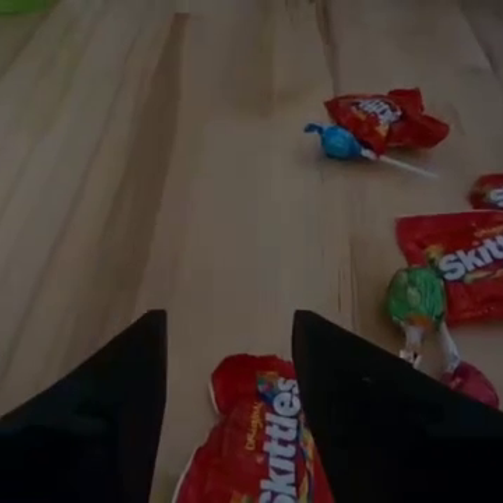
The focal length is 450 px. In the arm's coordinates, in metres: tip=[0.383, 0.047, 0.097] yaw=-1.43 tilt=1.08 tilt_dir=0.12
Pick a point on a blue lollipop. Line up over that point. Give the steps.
Blue lollipop: at (338, 143)
Going straight down, the gripper lands at: (214, 455)
Gap right in the picture ≈ 0.085 m
Gap up in the picture ≈ 0.190 m
Picture right, in the arm's axes = (cos(yaw), sin(yaw)) = (cos(-1.43), sin(-1.43)) = (0.140, -0.990)
Picture up, in the arm's axes = (-sin(yaw), cos(yaw)) = (0.990, 0.140)
Move = gap right * picture right + gap up * picture up = 0.085 * (0.140, -0.990) + 0.190 * (0.990, 0.140) = (0.200, -0.058) m
Goal = tip + move = (0.383, 0.047) + (0.200, -0.058) = (0.583, -0.011) m
Distance to move = sqrt(0.200^2 + (-0.058)^2) = 0.208 m
Lined up already (within 0.02 m)? 0.208 >= 0.02, so no
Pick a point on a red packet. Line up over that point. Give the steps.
Red packet: at (254, 433)
Going straight down, the gripper lands at: (214, 455)
Gap right in the picture ≈ 0.015 m
Gap up in the picture ≈ 0.007 m
Picture right, in the arm's axes = (cos(yaw), sin(yaw)) = (cos(-1.43), sin(-1.43)) = (0.140, -0.990)
Picture up, in the arm's axes = (-sin(yaw), cos(yaw)) = (0.990, 0.140)
Move = gap right * picture right + gap up * picture up = 0.015 * (0.140, -0.990) + 0.007 * (0.990, 0.140) = (0.009, -0.014) m
Goal = tip + move = (0.383, 0.047) + (0.009, -0.014) = (0.392, 0.033) m
Distance to move = sqrt(0.009^2 + (-0.014)^2) = 0.017 m
Lined up already (within 0.02 m)? 0.017 < 0.02, so yes
